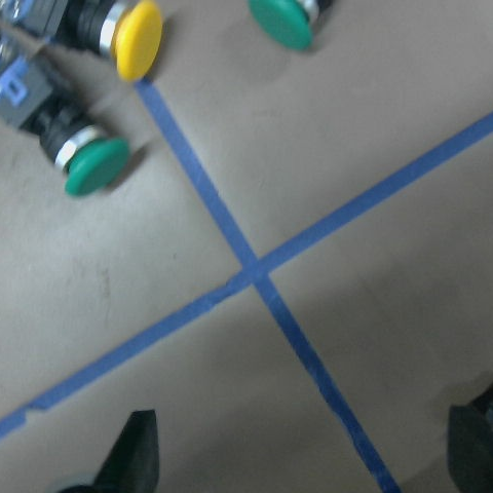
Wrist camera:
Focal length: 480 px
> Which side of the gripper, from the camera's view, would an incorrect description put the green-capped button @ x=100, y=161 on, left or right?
Right.
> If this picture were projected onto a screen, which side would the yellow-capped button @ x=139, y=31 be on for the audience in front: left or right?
Left.
